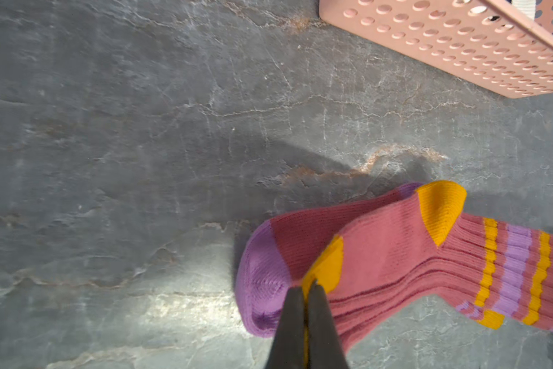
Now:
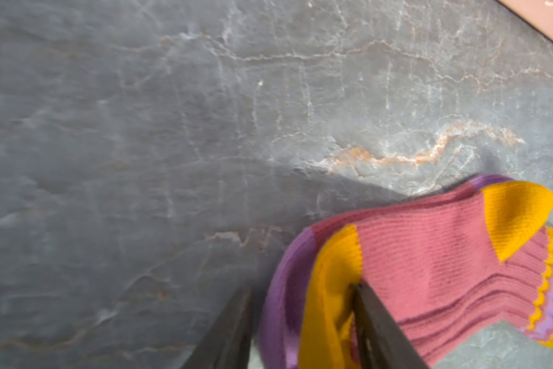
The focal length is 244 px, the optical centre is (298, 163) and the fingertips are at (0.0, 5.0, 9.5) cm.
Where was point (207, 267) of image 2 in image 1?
[199, 244]
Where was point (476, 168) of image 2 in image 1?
[403, 178]
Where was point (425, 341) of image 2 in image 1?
[373, 307]
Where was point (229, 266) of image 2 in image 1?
[214, 245]
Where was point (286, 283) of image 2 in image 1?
[252, 260]
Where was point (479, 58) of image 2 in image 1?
[399, 99]
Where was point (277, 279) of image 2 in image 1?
[246, 255]
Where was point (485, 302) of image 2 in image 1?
[422, 279]
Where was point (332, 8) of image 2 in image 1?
[281, 78]
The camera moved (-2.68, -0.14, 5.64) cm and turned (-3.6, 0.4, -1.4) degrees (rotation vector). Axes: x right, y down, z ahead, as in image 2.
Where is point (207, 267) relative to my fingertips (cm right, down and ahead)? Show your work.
Match in image 1: (199, 244)
Lens distortion: small
Without the rotation = (199, 244) rotated by (3.6, -0.4, 1.4) degrees = (197, 225)
Shift in y = 225 − 267 = -42 px
Pixels from centre = 225 − 163 = 62 px
Depth = (focal length × move down − pixels from centre × move ahead) ÷ shift = (244 × (-0.14) − 62 × 5.64) ÷ (-42) = (-34.16 − 349.68) ÷ (-42) = -383.84 ÷ (-42) = 9.1 cm
Right of the camera ≈ -3.4 cm
Down from the camera ≈ 3.7 cm
From the fingertips = (right, down, depth) − fingertips = (-3.4, 3.7, 9.1) − (0.0, 5.0, 9.5) = (-3.4, -1.3, -0.4) cm
Would closing now pinch that exact spot? maybe
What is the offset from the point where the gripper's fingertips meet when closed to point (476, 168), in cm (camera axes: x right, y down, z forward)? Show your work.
Match in image 1: (403, 178)
Lens distortion: small
Without the rotation = (403, 178) rotated by (3.6, -0.4, 1.4) degrees = (401, 165)
Shift in x = 401 − 476 = -75 px
Pixels from centre = 401 − 298 = 103 px
Depth = (focal length × move right − pixels from centre × move ahead) ÷ shift = (244 × (-2.68) − 103 × 5.64) ÷ (-75) = (-653.92 − 580.92) ÷ (-75) = -1234.84 ÷ (-75) = 16.5 cm
Right of the camera = (x − centre x) × depth ÷ focal length = (476 − 298) × 16.5 ÷ 244 = 12.0 cm
Down from the camera = (y − centre y) × depth ÷ focal length = (168 − 163) × 16.5 ÷ 244 = 0.3 cm
From the fingertips = (right, down, depth) − fingertips = (12.0, 0.3, 16.5) − (0.0, 5.0, 9.5) = (12.0, -4.7, 7.0) cm
Would closing now pinch that exact spot? no
